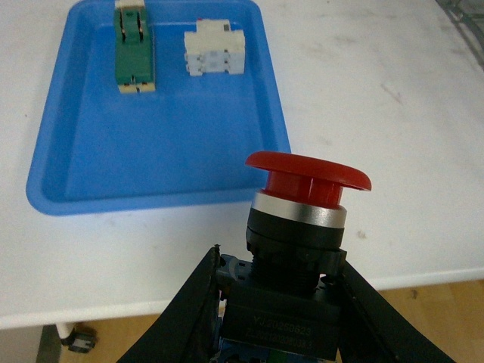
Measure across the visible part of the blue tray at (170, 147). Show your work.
Real size ≈ 25.9 cm
Edges: (44, 107), (280, 107)
Size in the image = 280 − 44 = 236 px
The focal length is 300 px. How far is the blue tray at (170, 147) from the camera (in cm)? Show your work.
Depth = focal length × real size ÷ size in the image = 300 × 25.9 ÷ 236 = 32.9 cm
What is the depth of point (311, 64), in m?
0.427
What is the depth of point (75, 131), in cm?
34.5
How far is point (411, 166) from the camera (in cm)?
36.0
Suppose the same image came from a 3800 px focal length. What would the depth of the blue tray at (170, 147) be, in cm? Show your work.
Depth = focal length × real size ÷ size in the image = 3800 × 25.9 ÷ 236 = 417.0 cm
